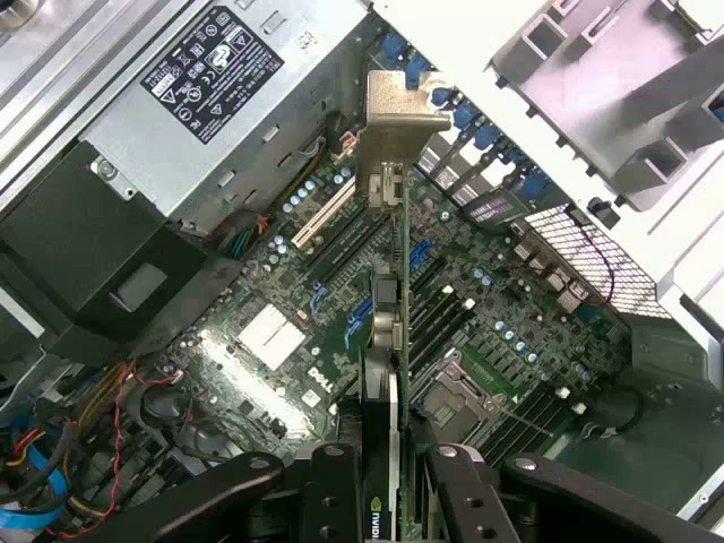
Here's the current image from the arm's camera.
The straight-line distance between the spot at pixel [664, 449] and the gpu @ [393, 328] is 29 cm.
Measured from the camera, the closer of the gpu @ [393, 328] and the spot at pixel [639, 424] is the gpu @ [393, 328].
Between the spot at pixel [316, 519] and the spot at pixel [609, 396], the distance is 38 cm.
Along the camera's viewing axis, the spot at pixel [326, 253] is 39 cm out.
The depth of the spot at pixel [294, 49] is 25 cm.
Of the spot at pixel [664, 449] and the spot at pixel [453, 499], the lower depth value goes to the spot at pixel [453, 499].
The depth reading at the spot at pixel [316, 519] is 8 cm.
